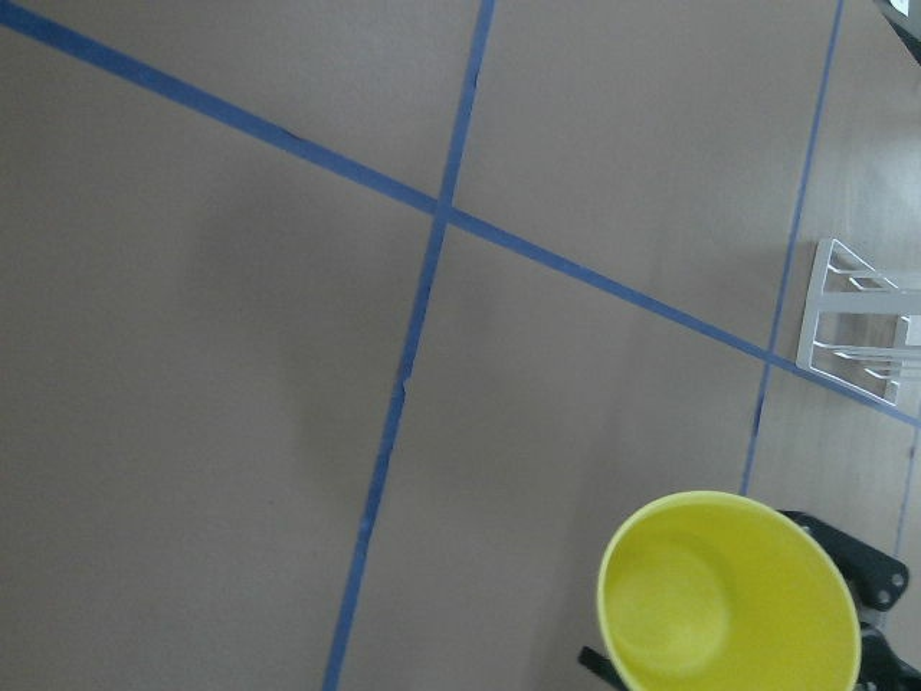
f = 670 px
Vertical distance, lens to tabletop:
326 millimeters.
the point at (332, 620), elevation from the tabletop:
0 millimeters.
